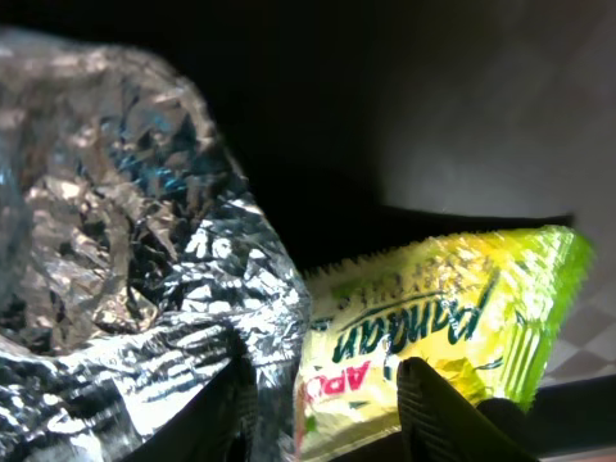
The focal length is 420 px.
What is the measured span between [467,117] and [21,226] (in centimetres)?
8.0

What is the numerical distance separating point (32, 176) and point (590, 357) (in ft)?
0.462

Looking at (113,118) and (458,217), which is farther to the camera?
(458,217)

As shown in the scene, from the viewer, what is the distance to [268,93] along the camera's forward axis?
79 millimetres

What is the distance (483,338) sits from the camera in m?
0.104

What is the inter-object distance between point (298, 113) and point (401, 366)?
0.191ft

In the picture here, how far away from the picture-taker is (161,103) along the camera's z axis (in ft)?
0.208

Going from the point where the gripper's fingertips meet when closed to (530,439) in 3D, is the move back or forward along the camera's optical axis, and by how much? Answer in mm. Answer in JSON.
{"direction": "forward", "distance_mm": 24}

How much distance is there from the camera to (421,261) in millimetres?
90

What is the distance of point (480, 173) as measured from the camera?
8.7cm

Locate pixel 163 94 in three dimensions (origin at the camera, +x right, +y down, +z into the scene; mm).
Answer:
(-22, -21, 63)

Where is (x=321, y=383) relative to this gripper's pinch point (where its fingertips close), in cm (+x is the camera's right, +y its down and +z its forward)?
(0.1, 0.1, 0.1)

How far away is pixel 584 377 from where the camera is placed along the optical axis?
0.121 meters

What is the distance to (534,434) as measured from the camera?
11.9cm

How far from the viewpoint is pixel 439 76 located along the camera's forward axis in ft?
0.251

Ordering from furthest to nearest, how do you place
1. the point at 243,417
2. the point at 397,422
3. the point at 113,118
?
the point at 397,422 > the point at 243,417 > the point at 113,118

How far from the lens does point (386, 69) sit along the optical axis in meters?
0.076

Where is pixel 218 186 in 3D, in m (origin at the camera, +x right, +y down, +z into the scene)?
(-0.014, -0.007, 0.068)

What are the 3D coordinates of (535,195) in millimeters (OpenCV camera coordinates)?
(50, -8, 89)

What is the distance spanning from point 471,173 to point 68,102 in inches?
2.93

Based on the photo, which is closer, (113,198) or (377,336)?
(113,198)

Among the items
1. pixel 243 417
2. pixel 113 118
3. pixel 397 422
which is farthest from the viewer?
pixel 397 422

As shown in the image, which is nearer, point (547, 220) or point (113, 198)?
point (113, 198)

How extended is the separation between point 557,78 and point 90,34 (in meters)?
0.085

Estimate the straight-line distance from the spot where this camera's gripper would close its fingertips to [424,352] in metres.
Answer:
0.027

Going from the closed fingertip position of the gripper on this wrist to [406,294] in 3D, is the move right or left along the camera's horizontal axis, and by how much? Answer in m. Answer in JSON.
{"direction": "right", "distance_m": 0.019}

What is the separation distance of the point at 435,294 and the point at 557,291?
0.108ft
